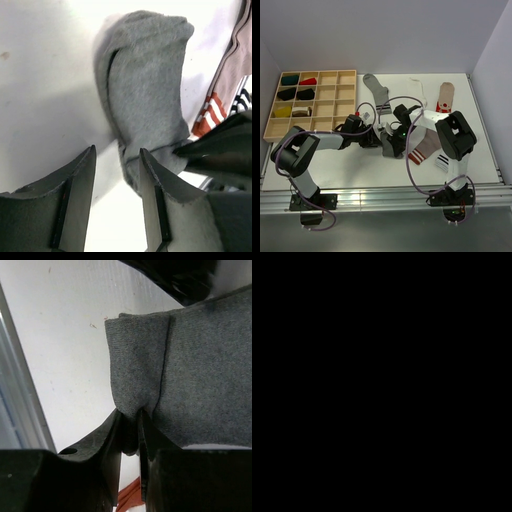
### gap between jaw tips and the sock seen at column 218, row 366?
about 67 millimetres

